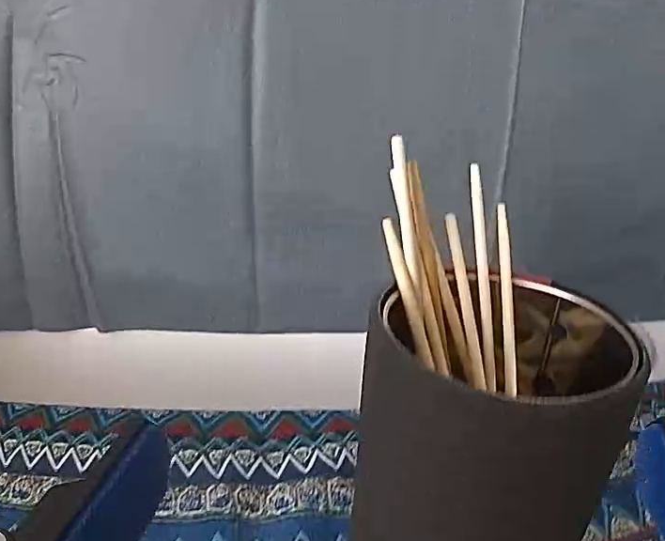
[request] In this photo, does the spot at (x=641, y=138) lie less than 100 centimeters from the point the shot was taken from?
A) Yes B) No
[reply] A) Yes
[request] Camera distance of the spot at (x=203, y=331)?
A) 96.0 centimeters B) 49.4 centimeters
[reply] B) 49.4 centimeters
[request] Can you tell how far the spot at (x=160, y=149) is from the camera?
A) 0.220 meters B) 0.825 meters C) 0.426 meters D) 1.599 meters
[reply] C) 0.426 meters
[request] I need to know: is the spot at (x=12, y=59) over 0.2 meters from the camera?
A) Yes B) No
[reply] A) Yes
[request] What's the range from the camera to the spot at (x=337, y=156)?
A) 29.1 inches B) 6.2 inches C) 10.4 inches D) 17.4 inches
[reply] D) 17.4 inches
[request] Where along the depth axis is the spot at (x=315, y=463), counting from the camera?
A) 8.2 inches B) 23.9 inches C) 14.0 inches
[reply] C) 14.0 inches
